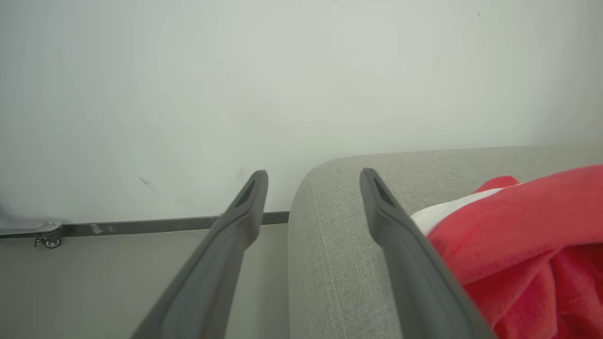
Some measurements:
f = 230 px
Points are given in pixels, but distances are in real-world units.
- How far apart, point to point, are the spot at (39,219) and the spot at (95,146)? Round it.
- 39 cm
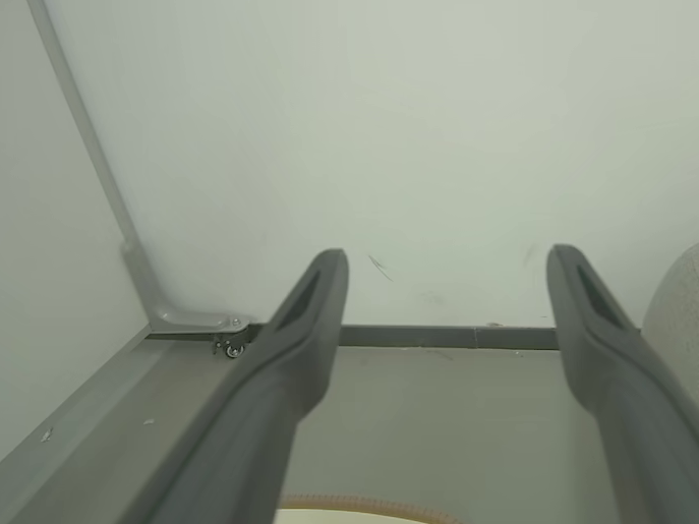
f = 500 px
- How far apart, point to point, are the spot at (110,99) and the spot at (393,344)? Round it.
- 71 cm
